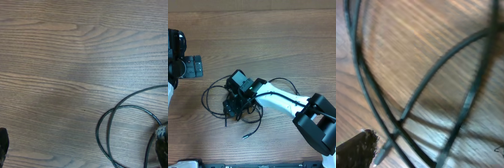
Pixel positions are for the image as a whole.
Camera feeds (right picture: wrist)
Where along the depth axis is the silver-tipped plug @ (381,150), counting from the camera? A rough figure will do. 151 millimeters
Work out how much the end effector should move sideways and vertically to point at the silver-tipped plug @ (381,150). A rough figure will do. 61 millimeters to the left, 53 millimeters down
